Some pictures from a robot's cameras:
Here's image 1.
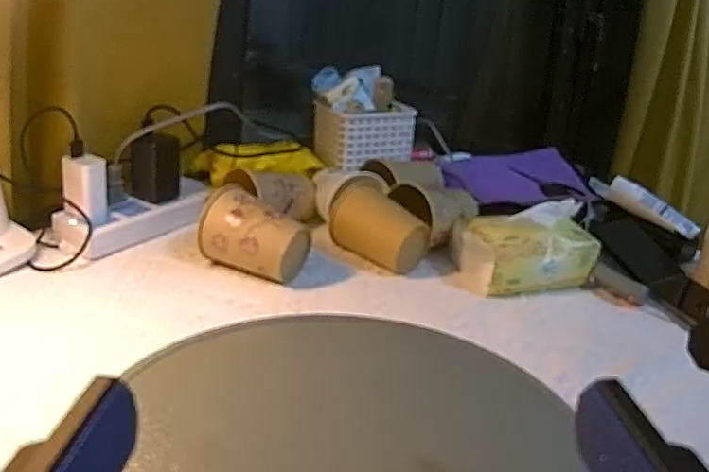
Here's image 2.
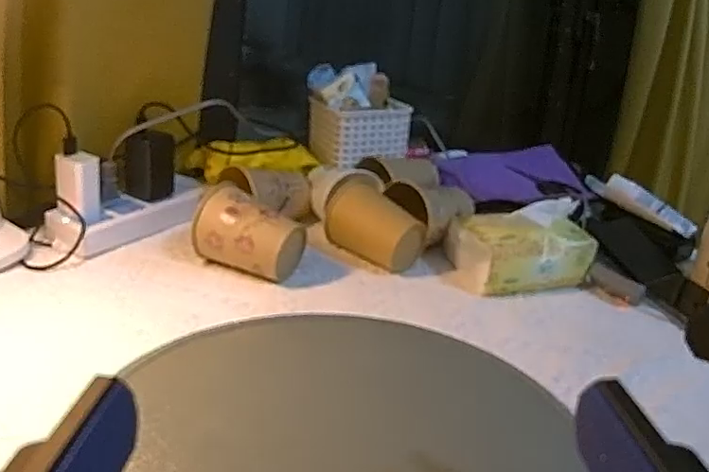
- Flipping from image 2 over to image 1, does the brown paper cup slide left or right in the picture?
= right
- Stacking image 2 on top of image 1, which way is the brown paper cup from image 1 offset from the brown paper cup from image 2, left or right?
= right
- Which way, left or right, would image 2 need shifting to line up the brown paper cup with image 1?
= right
